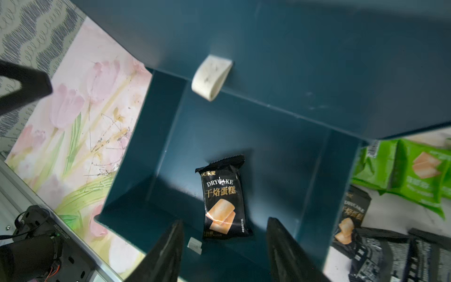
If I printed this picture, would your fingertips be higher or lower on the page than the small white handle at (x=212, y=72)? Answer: lower
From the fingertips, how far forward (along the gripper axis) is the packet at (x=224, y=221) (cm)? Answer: ~4.6 centimeters
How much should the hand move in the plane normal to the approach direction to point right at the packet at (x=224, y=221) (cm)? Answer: right 0.1 centimeters, down 5.4 centimeters
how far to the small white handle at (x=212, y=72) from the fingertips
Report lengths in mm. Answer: ~83 millimeters
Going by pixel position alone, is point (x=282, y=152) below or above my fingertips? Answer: above
